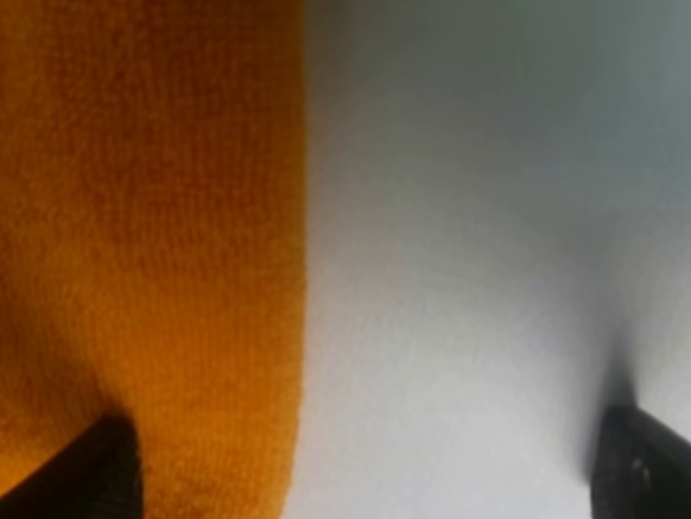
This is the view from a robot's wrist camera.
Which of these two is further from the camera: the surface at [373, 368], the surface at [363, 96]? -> The surface at [373, 368].
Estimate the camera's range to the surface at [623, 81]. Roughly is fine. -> 95 mm.
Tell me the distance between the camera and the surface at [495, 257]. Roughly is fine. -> 112 mm.
